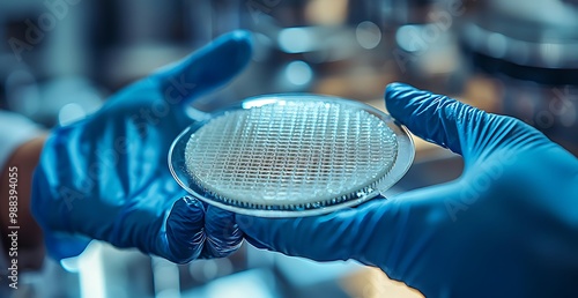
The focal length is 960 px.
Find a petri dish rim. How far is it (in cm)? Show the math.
Location: (306, 209)
Edges: (170, 165), (413, 151)
Apparent size = sqrt((413 - 170)^2 + (165 - 151)^2) = 243 px
Real size ≈ 9.7 cm
Distance from the camera = focal length * real size / apparent size = 960 * 9.7 / 243 = 38.3 cm
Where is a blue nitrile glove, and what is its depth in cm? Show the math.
Location: (134, 168)
Edges: (60, 258), (241, 31)
Apparent size = sqrt((241 - 60)^2 + (258 - 31)^2) = 290 px
Real size ≈ 13.9 cm
Distance from the camera = focal length * real size / apparent size = 960 * 13.9 / 290 = 46.0 cm
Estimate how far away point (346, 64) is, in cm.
58.6
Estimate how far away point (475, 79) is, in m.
0.54
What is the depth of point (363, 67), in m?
0.59
